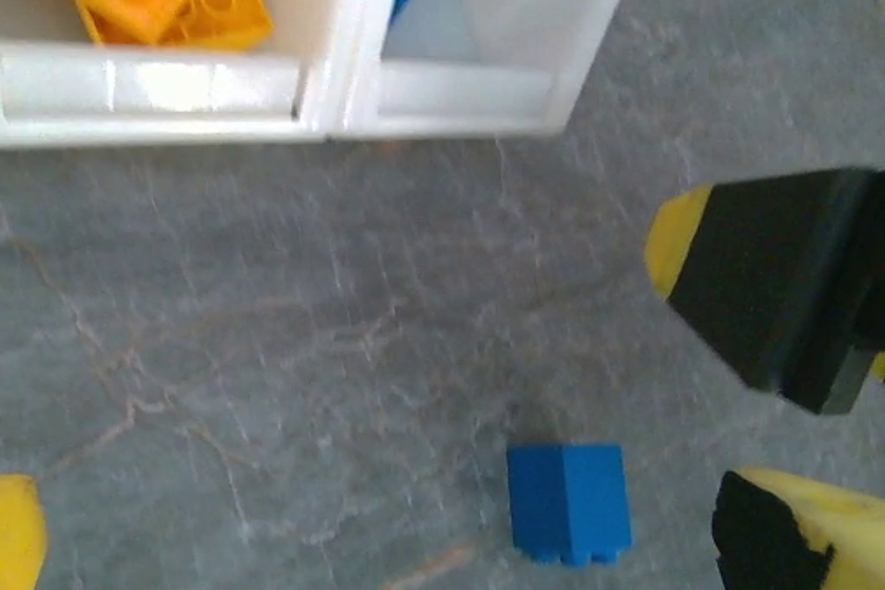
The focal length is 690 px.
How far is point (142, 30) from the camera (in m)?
0.21
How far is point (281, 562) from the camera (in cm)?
22.3
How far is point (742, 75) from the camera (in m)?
0.47
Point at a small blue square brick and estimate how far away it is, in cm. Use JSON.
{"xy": [569, 505], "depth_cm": 24.8}
